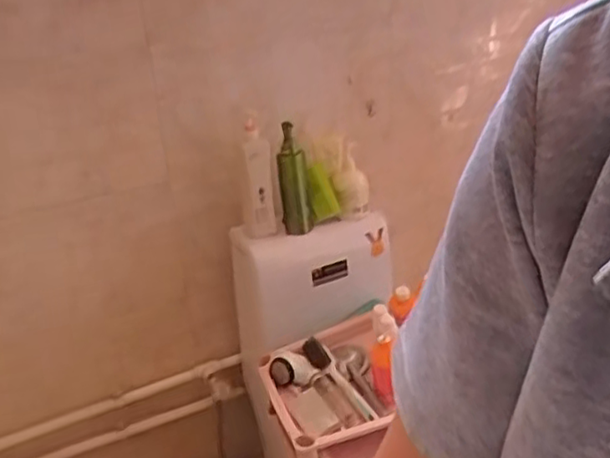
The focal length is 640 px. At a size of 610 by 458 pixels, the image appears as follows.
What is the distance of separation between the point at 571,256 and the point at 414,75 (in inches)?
58.12

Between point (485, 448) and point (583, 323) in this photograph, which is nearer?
point (583, 323)

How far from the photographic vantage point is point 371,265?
4.937 ft

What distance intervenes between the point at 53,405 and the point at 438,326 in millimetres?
1340

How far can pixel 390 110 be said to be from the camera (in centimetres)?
159.4

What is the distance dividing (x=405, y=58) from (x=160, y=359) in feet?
3.12

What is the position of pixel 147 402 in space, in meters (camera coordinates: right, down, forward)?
(-0.382, 0.420, 1.562)

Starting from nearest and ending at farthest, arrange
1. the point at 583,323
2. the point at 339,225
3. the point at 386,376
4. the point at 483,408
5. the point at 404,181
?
the point at 583,323
the point at 483,408
the point at 386,376
the point at 339,225
the point at 404,181

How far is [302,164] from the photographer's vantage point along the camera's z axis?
137.3 centimetres

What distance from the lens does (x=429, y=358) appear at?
32.7cm

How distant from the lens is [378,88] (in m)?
1.55

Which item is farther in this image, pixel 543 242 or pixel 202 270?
pixel 202 270

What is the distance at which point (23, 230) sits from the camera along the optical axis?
1303 mm

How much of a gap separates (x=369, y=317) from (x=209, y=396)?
0.56 m

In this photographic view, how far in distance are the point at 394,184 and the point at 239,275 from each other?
0.56m

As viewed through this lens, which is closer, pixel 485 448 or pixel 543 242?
pixel 543 242

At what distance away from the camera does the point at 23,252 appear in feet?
4.37

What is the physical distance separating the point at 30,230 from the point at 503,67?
1537 millimetres

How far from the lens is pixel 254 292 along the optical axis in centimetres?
135.4

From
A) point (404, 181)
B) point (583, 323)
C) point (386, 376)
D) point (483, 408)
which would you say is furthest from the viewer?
point (404, 181)

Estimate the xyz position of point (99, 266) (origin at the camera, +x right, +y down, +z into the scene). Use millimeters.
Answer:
(-462, 84, 1451)

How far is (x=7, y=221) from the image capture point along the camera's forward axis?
1.27m

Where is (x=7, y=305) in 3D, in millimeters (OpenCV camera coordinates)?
(-627, 161, 1356)
